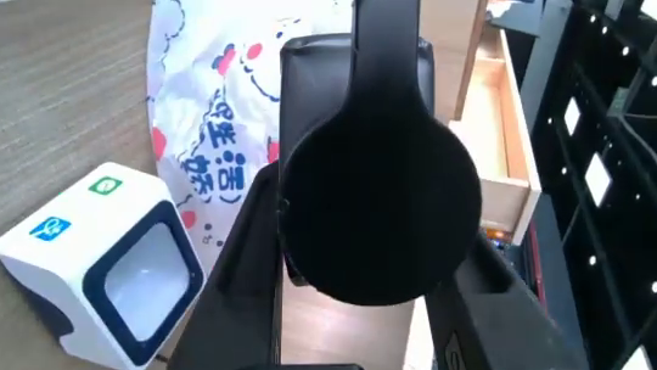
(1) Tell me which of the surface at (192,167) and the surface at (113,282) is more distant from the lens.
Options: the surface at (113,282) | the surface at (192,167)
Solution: the surface at (192,167)
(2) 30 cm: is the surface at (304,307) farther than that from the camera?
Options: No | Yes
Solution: Yes
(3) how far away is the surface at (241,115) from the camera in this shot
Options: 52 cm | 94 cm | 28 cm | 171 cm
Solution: 28 cm
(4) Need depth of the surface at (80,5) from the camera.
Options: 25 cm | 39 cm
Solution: 25 cm
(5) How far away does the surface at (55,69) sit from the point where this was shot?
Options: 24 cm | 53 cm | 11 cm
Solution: 24 cm
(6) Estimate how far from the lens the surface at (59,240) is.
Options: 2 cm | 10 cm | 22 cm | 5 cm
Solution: 22 cm
